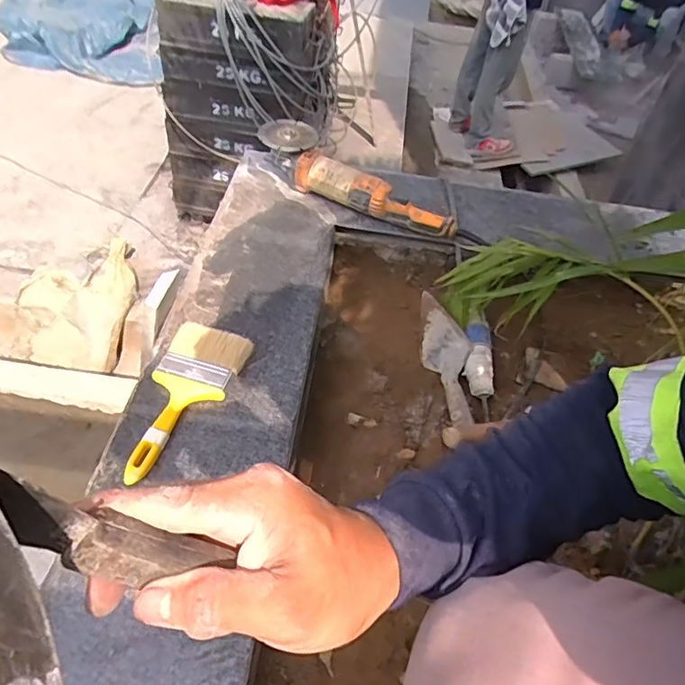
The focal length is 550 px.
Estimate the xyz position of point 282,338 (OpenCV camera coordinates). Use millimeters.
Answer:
(-85, -6, 778)

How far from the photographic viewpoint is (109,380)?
196.4 centimetres

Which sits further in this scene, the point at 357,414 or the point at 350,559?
the point at 357,414

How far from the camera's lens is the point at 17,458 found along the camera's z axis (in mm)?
1779

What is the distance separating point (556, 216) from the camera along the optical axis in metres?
1.021

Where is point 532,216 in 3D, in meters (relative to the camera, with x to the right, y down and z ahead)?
(0.362, -0.240, 1.042)

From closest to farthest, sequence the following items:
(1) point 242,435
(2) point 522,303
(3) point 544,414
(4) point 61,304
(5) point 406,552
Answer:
(5) point 406,552, (3) point 544,414, (1) point 242,435, (2) point 522,303, (4) point 61,304

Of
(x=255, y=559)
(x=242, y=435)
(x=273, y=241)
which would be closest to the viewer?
(x=255, y=559)

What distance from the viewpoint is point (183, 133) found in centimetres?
226.1

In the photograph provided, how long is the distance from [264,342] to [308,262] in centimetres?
19.6

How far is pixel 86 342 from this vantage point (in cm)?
216.9

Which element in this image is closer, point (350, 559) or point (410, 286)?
point (350, 559)

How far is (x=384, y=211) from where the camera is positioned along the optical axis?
970mm

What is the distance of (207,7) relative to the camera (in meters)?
1.929

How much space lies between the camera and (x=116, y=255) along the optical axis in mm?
2303

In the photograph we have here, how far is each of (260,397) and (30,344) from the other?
1.896 meters

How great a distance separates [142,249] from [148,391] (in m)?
1.944

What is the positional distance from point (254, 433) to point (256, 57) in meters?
1.768

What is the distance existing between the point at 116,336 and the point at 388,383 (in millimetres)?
1622

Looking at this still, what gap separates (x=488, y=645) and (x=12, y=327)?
2550 mm

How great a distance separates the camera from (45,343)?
217.1 cm

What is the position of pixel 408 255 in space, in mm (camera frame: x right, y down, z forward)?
(127, -167, 1046)

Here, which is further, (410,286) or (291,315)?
(410,286)
